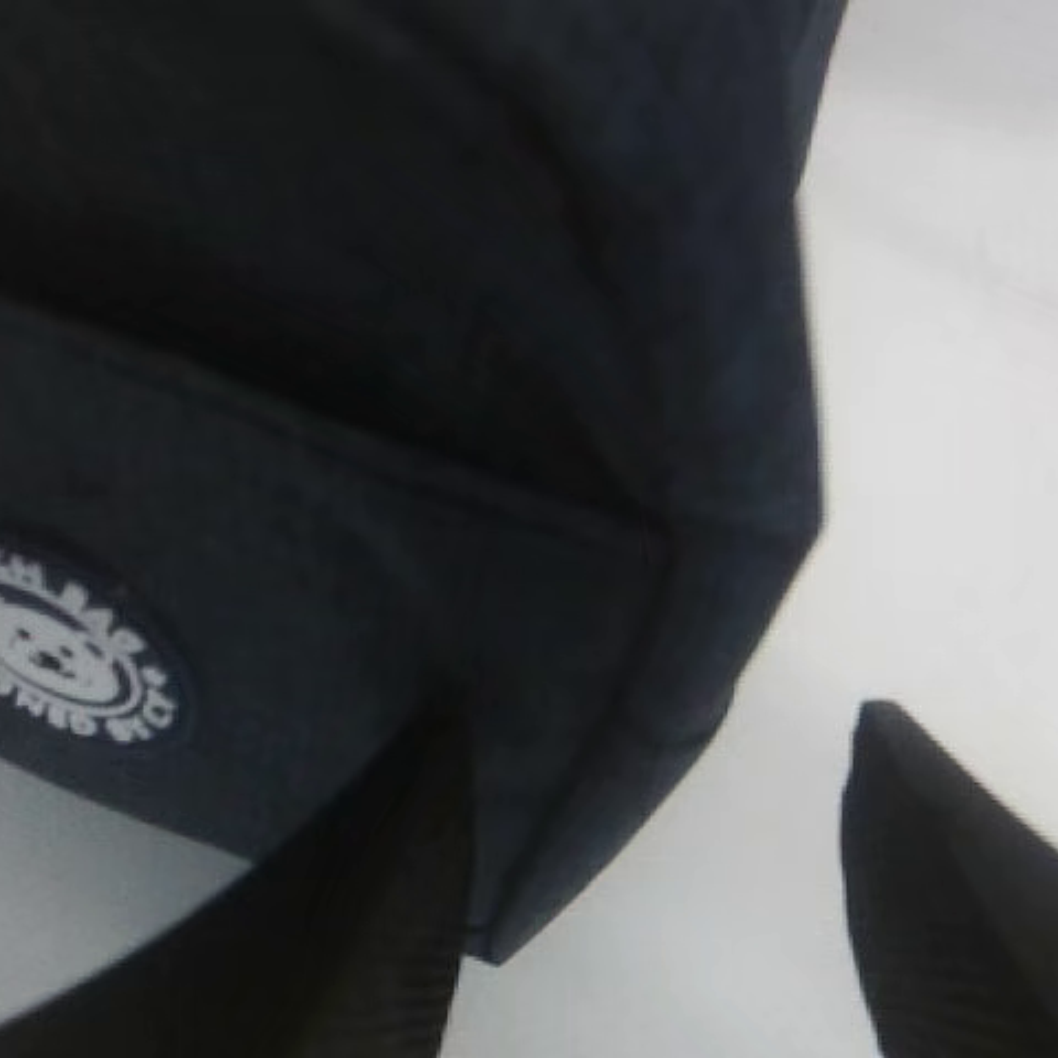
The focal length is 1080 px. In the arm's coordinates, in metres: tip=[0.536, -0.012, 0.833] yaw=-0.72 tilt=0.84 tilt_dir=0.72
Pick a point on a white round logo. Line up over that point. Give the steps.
White round logo: pixel (29, 633)
Where the gripper would land: (604, 878)
Error right in the picture ≈ -0.068 m
Error up in the picture ≈ 0.016 m
Picture right, in the arm's axes = (cos(yaw), sin(yaw)) = (cos(-0.72), sin(-0.72)) = (0.752, -0.659)
Picture up, in the arm's axes = (-sin(yaw), cos(yaw)) = (0.659, 0.752)
Move = error right × picture right + error up × picture up = -0.068 × (0.752, -0.659) + 0.016 × (0.659, 0.752) = (-0.041, 0.057) m
Target = tip + move = (0.536, -0.012) + (-0.041, 0.057) = (0.495, 0.045) m
Distance to move = √((-0.041)² + 0.057²) = 0.070 m
Already lined up (within 0.02 m)? 0.070 ≥ 0.02, so no
